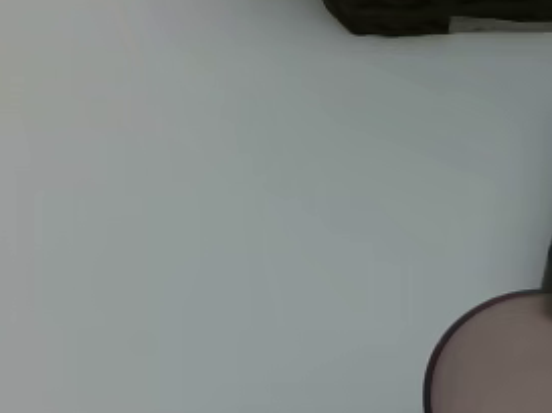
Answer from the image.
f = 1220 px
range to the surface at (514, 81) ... 521 millimetres
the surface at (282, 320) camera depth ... 447 millimetres
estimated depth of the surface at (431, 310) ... 447 millimetres
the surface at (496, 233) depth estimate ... 469 millimetres
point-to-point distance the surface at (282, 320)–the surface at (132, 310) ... 55 millimetres
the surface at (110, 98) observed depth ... 524 millimetres
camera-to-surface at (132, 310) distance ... 453 millimetres
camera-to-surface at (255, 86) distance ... 526 millimetres
